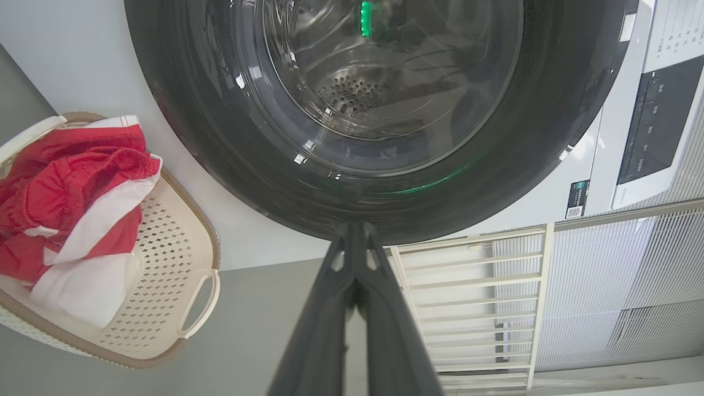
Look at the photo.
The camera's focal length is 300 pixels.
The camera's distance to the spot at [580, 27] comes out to 244 millimeters.
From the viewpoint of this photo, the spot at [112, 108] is 374 millimeters away.
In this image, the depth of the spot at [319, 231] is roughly 408 millimeters.
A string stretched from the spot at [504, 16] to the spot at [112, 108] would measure 474 millimeters.
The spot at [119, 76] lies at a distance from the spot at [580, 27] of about 495 millimeters.
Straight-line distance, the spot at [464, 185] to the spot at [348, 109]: 171 millimeters.
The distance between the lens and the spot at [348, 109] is 374 millimeters.
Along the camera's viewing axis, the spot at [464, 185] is 355 millimeters out.
